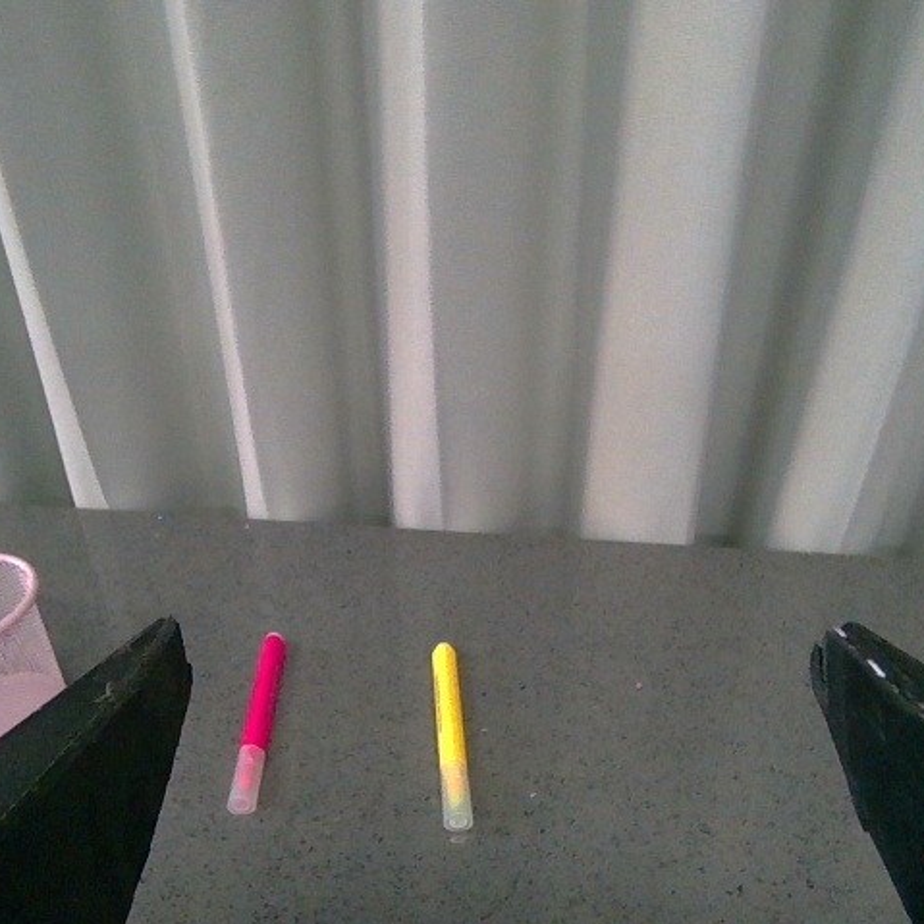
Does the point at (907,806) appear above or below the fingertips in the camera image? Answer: below
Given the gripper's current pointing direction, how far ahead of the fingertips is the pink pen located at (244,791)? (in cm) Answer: 20.1 cm
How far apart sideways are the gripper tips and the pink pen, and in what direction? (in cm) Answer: 11.0 cm to the left
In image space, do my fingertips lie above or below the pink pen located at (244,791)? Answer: above
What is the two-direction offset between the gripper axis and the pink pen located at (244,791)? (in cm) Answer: 11.0 cm to the left, then 29.5 cm down
